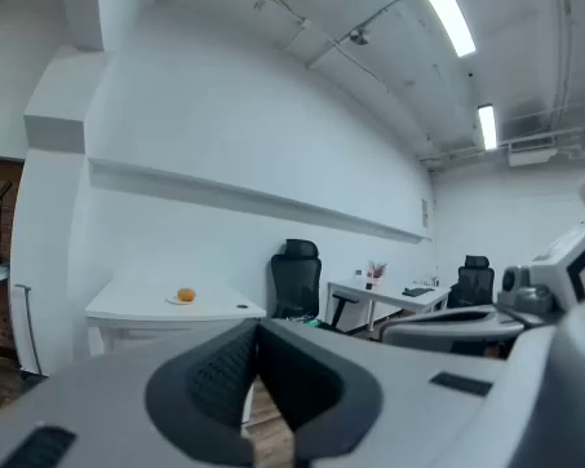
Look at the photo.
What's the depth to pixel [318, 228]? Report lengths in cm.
About 198.4 cm
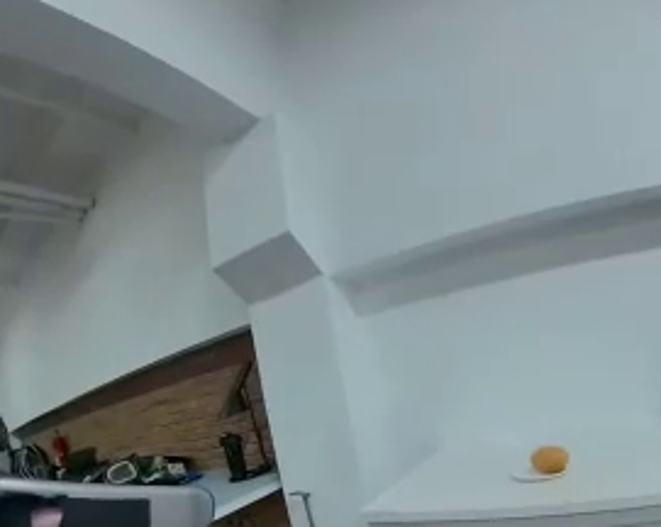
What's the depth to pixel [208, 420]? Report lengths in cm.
About 190.7 cm
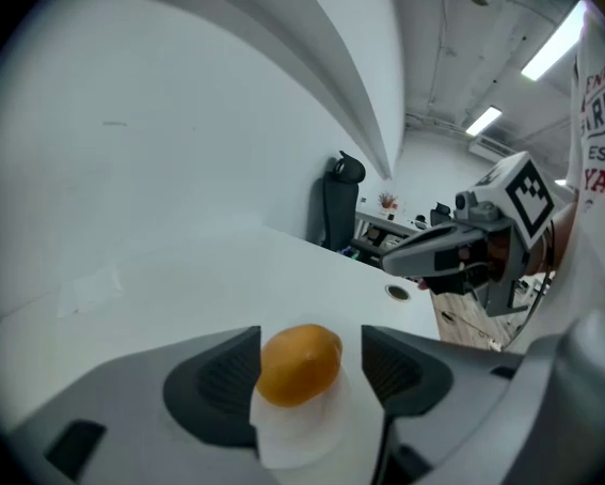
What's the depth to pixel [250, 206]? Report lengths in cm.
About 53.3 cm
